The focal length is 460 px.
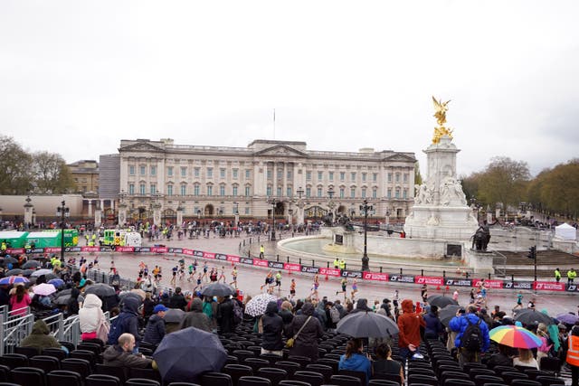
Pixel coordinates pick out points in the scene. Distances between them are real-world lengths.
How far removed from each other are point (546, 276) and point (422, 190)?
16.2 m

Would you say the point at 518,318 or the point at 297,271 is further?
the point at 297,271

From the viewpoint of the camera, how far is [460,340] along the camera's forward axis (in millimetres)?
9891

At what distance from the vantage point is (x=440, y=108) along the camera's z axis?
46906 millimetres

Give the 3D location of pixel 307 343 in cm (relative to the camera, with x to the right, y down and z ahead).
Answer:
(35, 302, 915)

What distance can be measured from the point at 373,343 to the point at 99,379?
593 cm

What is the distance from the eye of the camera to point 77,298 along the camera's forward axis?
13234 millimetres

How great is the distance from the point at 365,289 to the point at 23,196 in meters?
68.3

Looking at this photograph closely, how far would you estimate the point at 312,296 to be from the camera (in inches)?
1001

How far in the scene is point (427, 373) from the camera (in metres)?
8.45

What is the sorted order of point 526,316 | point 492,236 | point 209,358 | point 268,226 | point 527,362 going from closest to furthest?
point 209,358 → point 527,362 → point 526,316 → point 492,236 → point 268,226

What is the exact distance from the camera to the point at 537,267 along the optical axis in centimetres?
3575

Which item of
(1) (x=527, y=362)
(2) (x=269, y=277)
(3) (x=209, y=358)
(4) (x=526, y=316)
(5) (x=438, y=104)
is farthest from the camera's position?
(5) (x=438, y=104)

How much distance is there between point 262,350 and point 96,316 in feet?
12.4

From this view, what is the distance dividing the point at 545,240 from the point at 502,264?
19.7m

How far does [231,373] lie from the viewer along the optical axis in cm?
727

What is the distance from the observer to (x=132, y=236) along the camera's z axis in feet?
149

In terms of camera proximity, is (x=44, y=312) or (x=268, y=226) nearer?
(x=44, y=312)

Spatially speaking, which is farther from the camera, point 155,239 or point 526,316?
point 155,239

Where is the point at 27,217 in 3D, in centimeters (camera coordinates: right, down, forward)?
(-3789, 353, 6588)

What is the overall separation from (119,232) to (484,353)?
40.7 metres

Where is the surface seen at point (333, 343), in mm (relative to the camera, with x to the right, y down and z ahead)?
(1149, 3956, 11922)

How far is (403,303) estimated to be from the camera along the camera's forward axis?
33.6 feet
